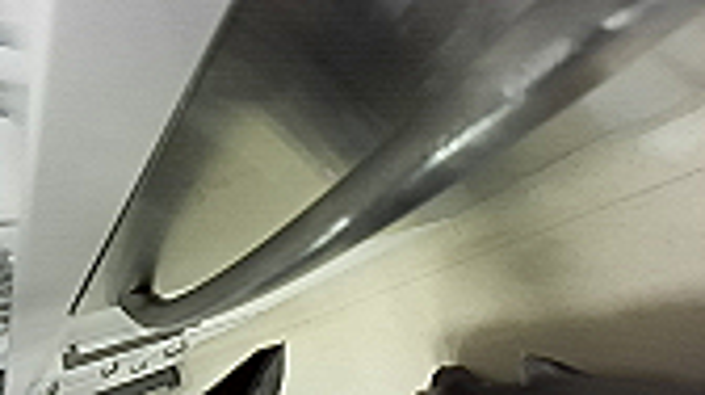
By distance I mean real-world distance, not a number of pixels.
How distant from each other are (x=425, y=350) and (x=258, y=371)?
1.023 metres

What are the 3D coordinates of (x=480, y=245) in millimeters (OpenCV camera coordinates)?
(308, 116, 905)

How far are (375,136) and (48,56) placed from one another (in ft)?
0.382

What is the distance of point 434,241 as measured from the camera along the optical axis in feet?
3.286

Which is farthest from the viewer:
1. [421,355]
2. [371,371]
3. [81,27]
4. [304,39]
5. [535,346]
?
[371,371]

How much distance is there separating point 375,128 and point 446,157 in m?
0.045

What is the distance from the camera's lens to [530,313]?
0.830m

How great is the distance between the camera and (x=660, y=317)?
673 millimetres

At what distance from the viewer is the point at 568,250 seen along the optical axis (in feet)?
2.528

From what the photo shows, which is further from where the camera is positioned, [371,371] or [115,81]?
[371,371]

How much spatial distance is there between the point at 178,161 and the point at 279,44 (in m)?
0.080

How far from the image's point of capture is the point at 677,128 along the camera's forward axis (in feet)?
2.113

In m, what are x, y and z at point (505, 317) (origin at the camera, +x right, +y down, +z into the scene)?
(0.354, 0.276, 0.871)

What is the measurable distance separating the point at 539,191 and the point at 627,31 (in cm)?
77.0

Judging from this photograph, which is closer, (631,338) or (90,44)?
(90,44)

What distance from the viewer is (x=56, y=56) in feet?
0.338

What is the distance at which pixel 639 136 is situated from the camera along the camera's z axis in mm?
680

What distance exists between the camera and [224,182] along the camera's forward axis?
0.680 feet

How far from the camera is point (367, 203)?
0.494 feet

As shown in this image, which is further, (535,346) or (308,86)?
(535,346)

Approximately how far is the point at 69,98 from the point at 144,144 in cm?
3.4

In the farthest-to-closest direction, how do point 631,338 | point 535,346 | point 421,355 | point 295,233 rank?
point 421,355
point 535,346
point 631,338
point 295,233

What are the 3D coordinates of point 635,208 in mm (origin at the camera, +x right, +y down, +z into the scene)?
(519, 19, 690)
